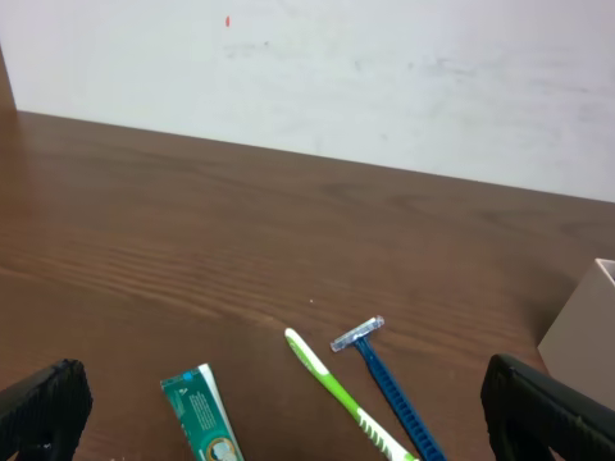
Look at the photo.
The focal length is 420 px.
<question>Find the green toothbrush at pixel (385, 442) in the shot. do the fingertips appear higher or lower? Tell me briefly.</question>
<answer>The fingertips are higher in the shot.</answer>
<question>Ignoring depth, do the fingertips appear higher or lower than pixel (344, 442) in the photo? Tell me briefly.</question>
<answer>In the photo, the fingertips appear higher than pixel (344, 442).</answer>
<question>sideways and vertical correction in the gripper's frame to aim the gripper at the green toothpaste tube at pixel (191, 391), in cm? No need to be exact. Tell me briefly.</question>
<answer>Shift 5 centimeters to the left and 14 centimeters down.</answer>
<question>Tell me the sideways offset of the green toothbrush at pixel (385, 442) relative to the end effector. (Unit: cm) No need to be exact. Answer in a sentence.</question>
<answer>Lining my fingers up with the green toothbrush at pixel (385, 442) takes a sideways move of 7 centimeters to the right.</answer>
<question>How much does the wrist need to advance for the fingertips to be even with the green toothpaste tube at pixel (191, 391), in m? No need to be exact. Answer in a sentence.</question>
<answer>The forward offset of the green toothpaste tube at pixel (191, 391) from the gripper's fingertips along the approach axis is 0.12 meters.</answer>
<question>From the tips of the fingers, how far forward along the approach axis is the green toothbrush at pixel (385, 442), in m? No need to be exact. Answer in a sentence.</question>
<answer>Looking down the gripper's axis, the fingertips are behind the green toothbrush at pixel (385, 442) by 0.09 meters.</answer>
